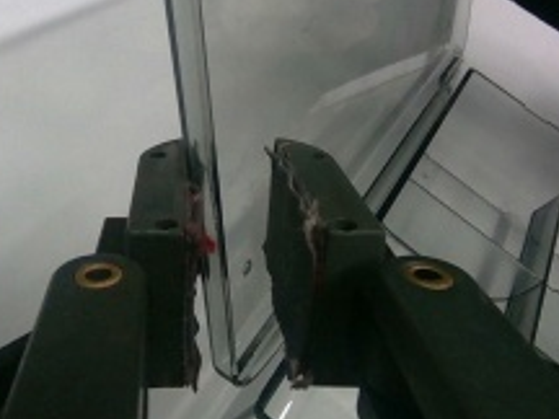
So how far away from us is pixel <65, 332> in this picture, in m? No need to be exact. Pixel <65, 332> appears at a camera distance of 0.06 m.
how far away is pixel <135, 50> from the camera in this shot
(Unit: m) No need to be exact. The depth of pixel <135, 50> is 0.22 m.
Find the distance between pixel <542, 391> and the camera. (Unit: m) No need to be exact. In camera coordinates, pixel <542, 391> has a depth of 0.06 m.
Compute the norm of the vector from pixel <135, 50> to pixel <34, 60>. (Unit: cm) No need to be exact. The Euclidean distance from pixel <135, 50> to pixel <34, 60> measures 4 cm.
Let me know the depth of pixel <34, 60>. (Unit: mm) The camera is separated from pixel <34, 60> by 193 mm.
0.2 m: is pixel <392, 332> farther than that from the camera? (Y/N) N.
